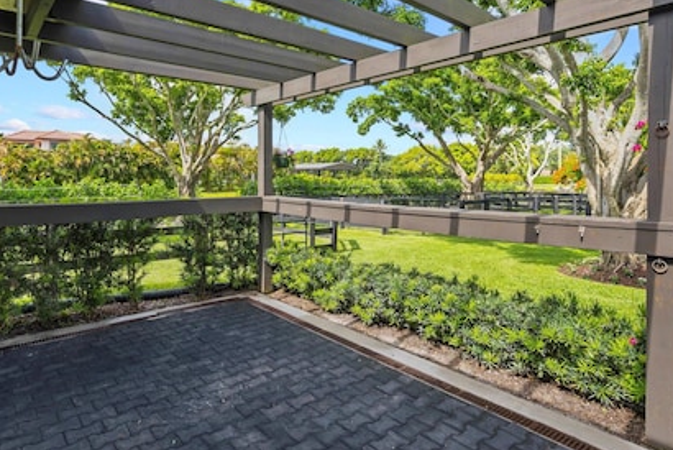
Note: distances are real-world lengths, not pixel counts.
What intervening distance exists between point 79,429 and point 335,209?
125 inches

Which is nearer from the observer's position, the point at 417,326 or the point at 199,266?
the point at 417,326

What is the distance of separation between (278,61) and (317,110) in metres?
9.49

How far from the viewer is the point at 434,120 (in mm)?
14344

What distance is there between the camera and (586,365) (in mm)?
3564

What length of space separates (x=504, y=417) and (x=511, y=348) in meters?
0.72

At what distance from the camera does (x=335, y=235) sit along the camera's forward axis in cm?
833

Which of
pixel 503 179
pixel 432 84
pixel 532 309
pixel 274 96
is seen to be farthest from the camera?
pixel 503 179

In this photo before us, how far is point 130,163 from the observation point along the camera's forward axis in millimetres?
16215

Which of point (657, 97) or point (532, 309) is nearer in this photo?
point (657, 97)

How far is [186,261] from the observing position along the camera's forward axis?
5.93 metres

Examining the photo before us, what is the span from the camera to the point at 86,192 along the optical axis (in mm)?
10805

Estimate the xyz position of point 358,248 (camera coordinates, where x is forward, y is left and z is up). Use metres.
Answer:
(9.99, -0.47, -0.49)

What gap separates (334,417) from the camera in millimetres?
3311

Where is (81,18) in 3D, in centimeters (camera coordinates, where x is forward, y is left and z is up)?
(309, 194, 157)

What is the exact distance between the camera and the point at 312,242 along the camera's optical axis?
7.96 metres

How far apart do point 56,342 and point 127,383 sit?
139 cm

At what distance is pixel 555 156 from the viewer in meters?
30.8

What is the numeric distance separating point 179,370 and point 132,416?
2.38 ft

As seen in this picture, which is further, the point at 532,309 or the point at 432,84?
the point at 432,84

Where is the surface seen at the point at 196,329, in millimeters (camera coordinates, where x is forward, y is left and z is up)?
(4901, 1555, -1123)

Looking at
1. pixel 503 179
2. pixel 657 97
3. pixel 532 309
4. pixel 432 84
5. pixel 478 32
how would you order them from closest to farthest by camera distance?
pixel 657 97 → pixel 478 32 → pixel 532 309 → pixel 432 84 → pixel 503 179

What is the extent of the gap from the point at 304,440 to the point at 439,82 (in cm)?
1122
